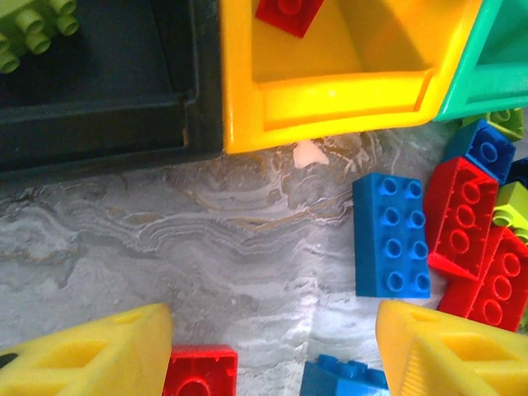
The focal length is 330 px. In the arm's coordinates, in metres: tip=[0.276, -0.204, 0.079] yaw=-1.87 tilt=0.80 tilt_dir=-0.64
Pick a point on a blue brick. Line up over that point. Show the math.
Blue brick: pixel (389, 218)
Where the gripper would land: (229, 311)
Gap right in the picture ≈ 0.077 m
Gap up in the picture ≈ 0.045 m
Picture right, in the arm's axes = (cos(yaw), sin(yaw)) = (cos(-1.87), sin(-1.87)) = (-0.295, -0.956)
Picture up, in the arm's axes = (-sin(yaw), cos(yaw)) = (0.956, -0.295)
Move = gap right · picture right + gap up · picture up = 0.077 · (-0.295, -0.956) + 0.045 · (0.956, -0.295) = (0.020, -0.087) m
Goal = tip + move = (0.276, -0.204) + (0.020, -0.087) = (0.296, -0.291) m
Length of the move = √(0.020² + (-0.087)²) = 0.089 m
Lined up before moving (within 0.02 m)? 0.089 ≥ 0.02, so no
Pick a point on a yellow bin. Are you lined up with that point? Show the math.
Yellow bin: pixel (373, 65)
Where the gripper would land: (229, 311)
Gap right in the picture ≈ 0.082 m
Gap up in the picture ≈ 0.144 m
Picture right, in the arm's axes = (cos(yaw), sin(yaw)) = (cos(-1.87), sin(-1.87)) = (-0.295, -0.956)
Picture up, in the arm's axes = (-sin(yaw), cos(yaw)) = (0.956, -0.295)
Move = gap right · picture right + gap up · picture up = 0.082 · (-0.295, -0.956) + 0.144 · (0.956, -0.295) = (0.113, -0.121) m
Goal = tip + move = (0.276, -0.204) + (0.113, -0.121) = (0.389, -0.325) m
Length of the move = √(0.113² + (-0.121)²) = 0.166 m
Lined up (within 0.02 m)? 0.166 ≥ 0.02, so no
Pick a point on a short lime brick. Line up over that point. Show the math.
Short lime brick: pixel (510, 212)
Where the gripper would land: (229, 311)
Gap right in the picture ≈ 0.154 m
Gap up in the picture ≈ 0.052 m
Picture right, in the arm's axes = (cos(yaw), sin(yaw)) = (cos(-1.87), sin(-1.87)) = (-0.295, -0.956)
Picture up, in the arm's axes = (-sin(yaw), cos(yaw)) = (0.956, -0.295)
Move = gap right · picture right + gap up · picture up = 0.154 · (-0.295, -0.956) + 0.052 · (0.956, -0.295) = (0.004, -0.163) m
Goal = tip + move = (0.276, -0.204) + (0.004, -0.163) = (0.280, -0.367) m
Length of the move = √(0.004² + (-0.163)²) = 0.163 m
Lined up before moving (within 0.02 m)? 0.163 ≥ 0.02, so no
